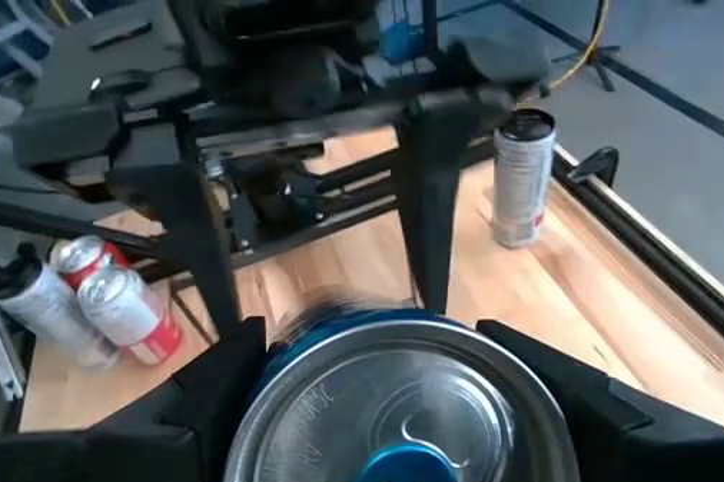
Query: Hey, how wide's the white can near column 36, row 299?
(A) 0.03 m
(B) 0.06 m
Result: B
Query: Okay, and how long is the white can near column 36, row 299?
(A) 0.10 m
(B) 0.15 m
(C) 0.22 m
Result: B
